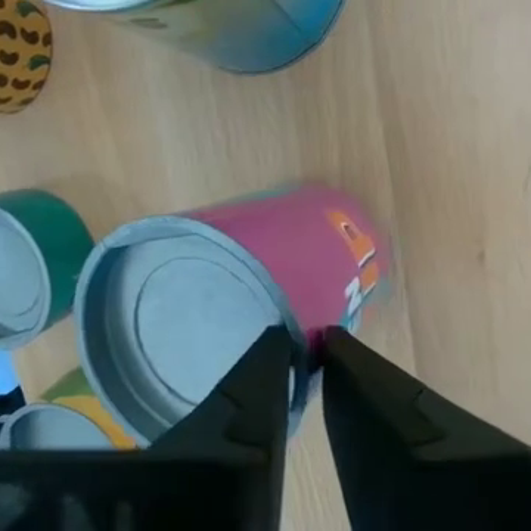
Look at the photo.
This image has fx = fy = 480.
Q1. With a barrier placed midway between the pink can at (x=270, y=258) and the green can at (x=5, y=248), which side of it in the image, left or right, would the arm reach to grab the green can at (x=5, y=248)?
A1. Left

Q2. Suppose the green can at (x=5, y=248) were placed in the pink can at (x=270, y=258)'s spot. Would it appear smaller in the camera image than it does now?
A2. No

Q3. Is it wrong to say the green can at (x=5, y=248) isn't to the left of the pink can at (x=270, y=258)?
A3. Yes

Q4. If two balls were rolled at equal speed straight from the camera, one to the green can at (x=5, y=248) and one to the pink can at (x=270, y=258), which object would be hit later, the pink can at (x=270, y=258) or the green can at (x=5, y=248)?
A4. The green can

